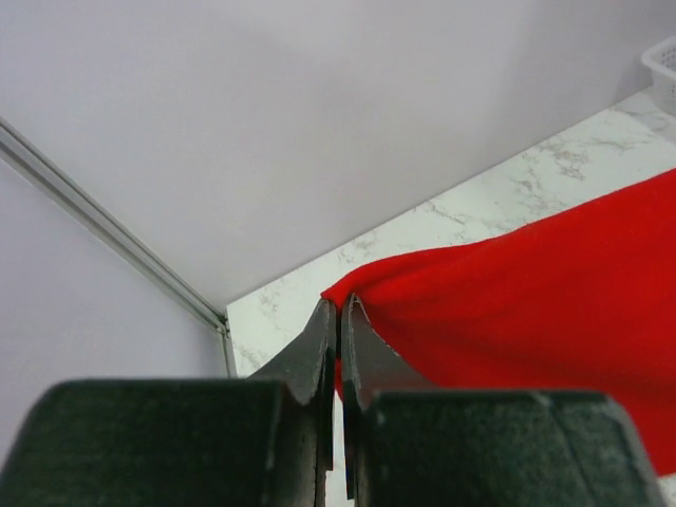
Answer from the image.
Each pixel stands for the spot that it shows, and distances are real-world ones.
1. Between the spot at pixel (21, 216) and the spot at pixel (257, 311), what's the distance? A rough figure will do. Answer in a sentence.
Measured point to point, the spot at pixel (21, 216) and the spot at pixel (257, 311) are 17 in apart.
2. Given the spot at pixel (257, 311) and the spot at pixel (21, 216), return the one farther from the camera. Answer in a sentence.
Looking at the spot at pixel (257, 311) and the spot at pixel (21, 216), the one further back is the spot at pixel (257, 311).
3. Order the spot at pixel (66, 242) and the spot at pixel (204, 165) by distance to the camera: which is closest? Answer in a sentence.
In the comparison between the spot at pixel (66, 242) and the spot at pixel (204, 165), the closer to the camera is the spot at pixel (66, 242).
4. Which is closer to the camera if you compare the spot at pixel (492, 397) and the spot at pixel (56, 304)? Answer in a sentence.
Of the spot at pixel (492, 397) and the spot at pixel (56, 304), the camera is closer to the spot at pixel (492, 397).
